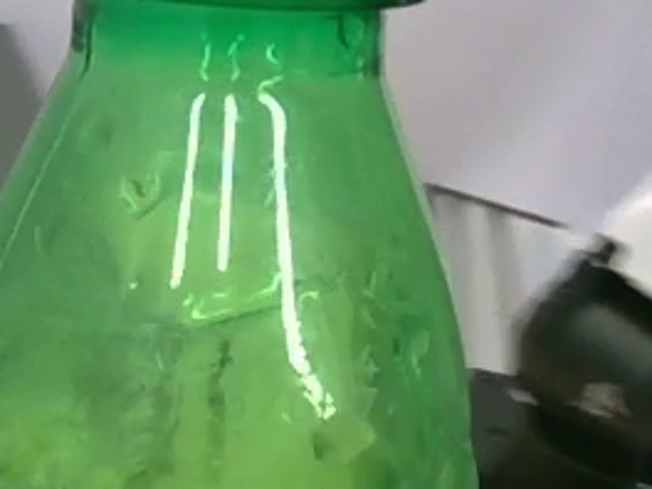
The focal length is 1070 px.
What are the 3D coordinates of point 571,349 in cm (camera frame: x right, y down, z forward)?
(9.7, 4.2, 42.9)

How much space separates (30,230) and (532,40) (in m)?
0.648

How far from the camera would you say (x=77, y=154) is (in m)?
0.083

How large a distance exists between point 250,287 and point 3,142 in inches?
20.95

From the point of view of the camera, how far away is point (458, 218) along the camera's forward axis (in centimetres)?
74.4

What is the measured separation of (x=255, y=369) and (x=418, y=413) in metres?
0.015

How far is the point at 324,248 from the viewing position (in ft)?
0.275

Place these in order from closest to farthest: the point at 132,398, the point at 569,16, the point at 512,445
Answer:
the point at 132,398
the point at 512,445
the point at 569,16

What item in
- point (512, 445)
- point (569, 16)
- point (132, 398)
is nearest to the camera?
point (132, 398)

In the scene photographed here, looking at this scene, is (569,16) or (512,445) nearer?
(512,445)

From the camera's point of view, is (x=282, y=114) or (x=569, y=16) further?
(x=569, y=16)

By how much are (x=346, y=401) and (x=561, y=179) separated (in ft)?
2.257

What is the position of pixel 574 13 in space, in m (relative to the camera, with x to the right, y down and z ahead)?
(0.152, -0.141, 0.690)

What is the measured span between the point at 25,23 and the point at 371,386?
0.671m

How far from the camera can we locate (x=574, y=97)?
72.1cm

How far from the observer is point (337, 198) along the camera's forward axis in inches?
3.33

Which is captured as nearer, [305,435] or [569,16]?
[305,435]

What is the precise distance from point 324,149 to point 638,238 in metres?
0.355

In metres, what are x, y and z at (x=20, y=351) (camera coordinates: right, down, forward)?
(-0.025, 0.009, 0.084)

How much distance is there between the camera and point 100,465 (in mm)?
81

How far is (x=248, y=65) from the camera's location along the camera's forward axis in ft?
0.267

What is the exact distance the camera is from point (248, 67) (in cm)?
8.1

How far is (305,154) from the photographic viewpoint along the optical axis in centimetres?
8.3
